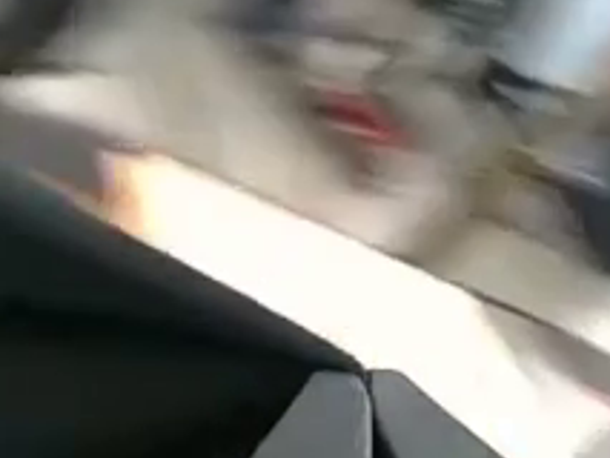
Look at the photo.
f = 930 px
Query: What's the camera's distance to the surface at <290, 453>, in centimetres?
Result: About 8.0 cm.
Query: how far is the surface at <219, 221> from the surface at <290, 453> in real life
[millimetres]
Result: About 1191 mm.
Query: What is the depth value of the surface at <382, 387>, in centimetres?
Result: About 9.8 cm.
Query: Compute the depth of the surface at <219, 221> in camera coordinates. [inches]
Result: About 49.8 in.
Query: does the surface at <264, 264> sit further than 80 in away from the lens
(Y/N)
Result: N.
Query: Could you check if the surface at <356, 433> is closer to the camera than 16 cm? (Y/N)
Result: Y.
